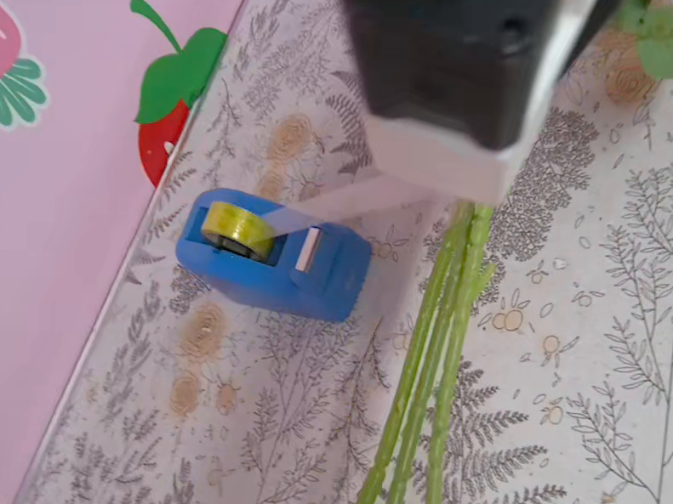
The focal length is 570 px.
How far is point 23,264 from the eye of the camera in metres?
0.441

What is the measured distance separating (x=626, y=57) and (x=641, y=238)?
0.105 m

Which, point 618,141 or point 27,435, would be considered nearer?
point 618,141

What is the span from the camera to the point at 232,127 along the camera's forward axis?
48.5cm

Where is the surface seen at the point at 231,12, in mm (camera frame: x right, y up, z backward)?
(-88, 197, -557)

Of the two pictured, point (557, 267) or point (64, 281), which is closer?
point (557, 267)

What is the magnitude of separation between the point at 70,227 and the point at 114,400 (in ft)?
0.413

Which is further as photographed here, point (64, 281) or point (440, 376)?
point (64, 281)

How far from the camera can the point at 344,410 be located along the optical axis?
1.064 ft

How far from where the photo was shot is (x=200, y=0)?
0.533 metres

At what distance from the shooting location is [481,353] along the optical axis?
0.290 m

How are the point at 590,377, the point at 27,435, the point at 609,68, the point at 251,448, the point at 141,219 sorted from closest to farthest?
the point at 590,377 < the point at 609,68 < the point at 251,448 < the point at 27,435 < the point at 141,219

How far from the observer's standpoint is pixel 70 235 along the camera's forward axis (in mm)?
465

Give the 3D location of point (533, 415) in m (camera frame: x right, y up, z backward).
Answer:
(0.097, -0.075, -0.262)

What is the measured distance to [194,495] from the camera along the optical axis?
0.363 meters

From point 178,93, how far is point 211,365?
0.778 feet

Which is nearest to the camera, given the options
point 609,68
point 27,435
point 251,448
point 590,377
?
point 590,377

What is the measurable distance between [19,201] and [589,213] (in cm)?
37.9

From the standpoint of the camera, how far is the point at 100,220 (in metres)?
0.480

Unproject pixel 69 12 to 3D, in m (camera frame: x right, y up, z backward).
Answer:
(-0.183, 0.155, -0.456)

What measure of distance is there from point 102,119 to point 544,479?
0.404 m

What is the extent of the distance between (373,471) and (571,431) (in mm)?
102

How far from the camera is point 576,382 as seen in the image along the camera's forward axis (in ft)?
0.842
